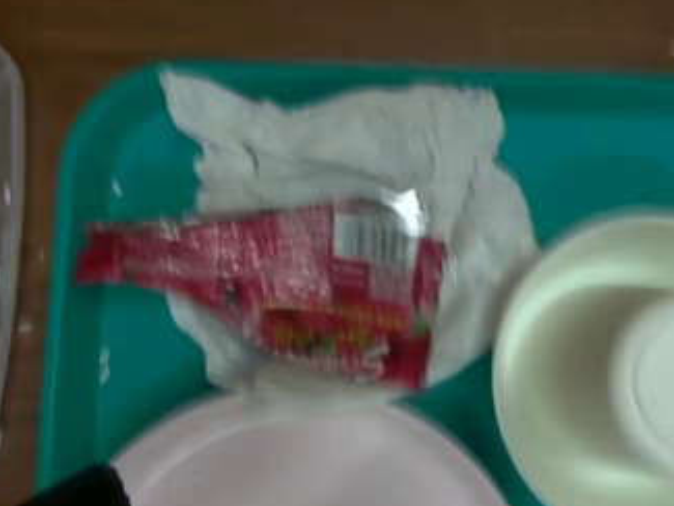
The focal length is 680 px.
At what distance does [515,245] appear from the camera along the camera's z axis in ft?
0.858

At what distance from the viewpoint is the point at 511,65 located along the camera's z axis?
0.301 meters

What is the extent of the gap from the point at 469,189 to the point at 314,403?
102mm

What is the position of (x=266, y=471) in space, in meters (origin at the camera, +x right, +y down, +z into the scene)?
(-0.027, 0.086, 0.268)

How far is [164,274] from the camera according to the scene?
0.261 metres

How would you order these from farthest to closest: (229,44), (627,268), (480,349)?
(229,44) > (480,349) > (627,268)

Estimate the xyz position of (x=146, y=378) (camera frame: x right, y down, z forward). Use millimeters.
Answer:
(-77, 51, 284)

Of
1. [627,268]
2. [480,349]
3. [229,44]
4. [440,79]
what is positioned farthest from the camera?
[229,44]

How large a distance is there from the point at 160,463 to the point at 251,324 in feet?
0.210

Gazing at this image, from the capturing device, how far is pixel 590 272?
0.232m

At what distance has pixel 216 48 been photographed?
308 mm

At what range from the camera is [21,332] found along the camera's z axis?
0.962 ft

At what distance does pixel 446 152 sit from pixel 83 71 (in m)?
0.164

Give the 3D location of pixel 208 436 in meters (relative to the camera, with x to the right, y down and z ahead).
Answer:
(-0.048, 0.070, 0.263)

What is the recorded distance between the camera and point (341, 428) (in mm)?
264

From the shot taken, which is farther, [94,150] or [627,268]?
[94,150]

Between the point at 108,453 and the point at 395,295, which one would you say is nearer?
the point at 395,295

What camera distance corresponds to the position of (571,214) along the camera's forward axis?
0.285 meters

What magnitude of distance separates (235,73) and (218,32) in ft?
0.115

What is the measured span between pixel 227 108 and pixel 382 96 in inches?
2.54

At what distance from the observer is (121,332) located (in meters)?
0.287

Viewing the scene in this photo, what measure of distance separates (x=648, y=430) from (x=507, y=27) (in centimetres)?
19.3

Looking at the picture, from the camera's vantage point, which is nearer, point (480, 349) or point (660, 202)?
point (480, 349)
